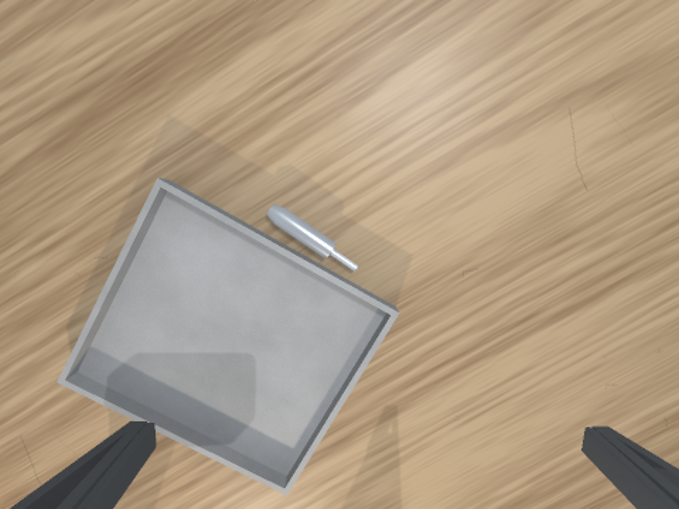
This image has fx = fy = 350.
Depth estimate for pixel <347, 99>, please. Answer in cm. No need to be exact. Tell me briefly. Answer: Along the camera's viewing axis, pixel <347, 99> is 19 cm out.
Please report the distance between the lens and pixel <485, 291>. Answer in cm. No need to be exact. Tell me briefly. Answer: The z-distance from the camera to pixel <485, 291> is 21 cm.
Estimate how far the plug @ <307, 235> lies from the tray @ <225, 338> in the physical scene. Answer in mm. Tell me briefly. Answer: The real-world distance between the tray @ <225, 338> and the plug @ <307, 235> is approximately 81 mm.
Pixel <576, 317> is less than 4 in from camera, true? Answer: Nope.
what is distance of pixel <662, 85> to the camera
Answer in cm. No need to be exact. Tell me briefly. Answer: Pixel <662, 85> lies at roughly 19 cm from the camera.
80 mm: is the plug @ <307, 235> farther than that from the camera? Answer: Yep.
